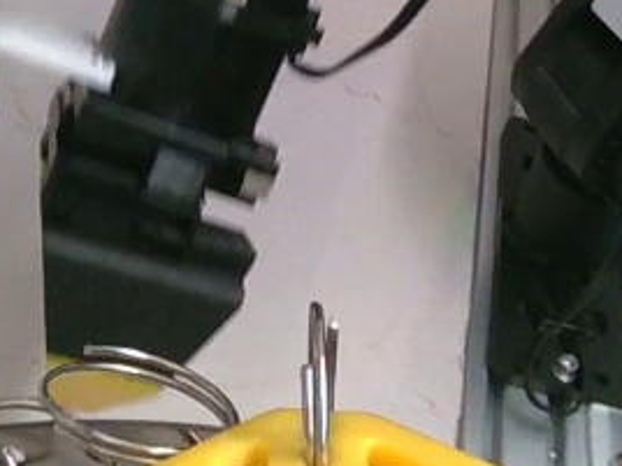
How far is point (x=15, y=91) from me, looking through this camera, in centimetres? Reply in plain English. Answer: From where the picture was taken, point (x=15, y=91) is about 53.1 centimetres away.
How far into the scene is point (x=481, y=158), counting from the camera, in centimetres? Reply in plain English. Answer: Looking through the camera, point (x=481, y=158) is about 56.2 centimetres away.
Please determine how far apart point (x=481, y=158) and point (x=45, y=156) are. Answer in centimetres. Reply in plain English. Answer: The actual distance between point (x=481, y=158) and point (x=45, y=156) is close to 35.3 centimetres.
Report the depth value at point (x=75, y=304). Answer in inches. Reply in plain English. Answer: From where the picture was taken, point (x=75, y=304) is about 9.8 inches away.
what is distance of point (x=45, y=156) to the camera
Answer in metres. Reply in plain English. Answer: Looking through the camera, point (x=45, y=156) is about 0.259 metres away.
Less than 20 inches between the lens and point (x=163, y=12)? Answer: yes
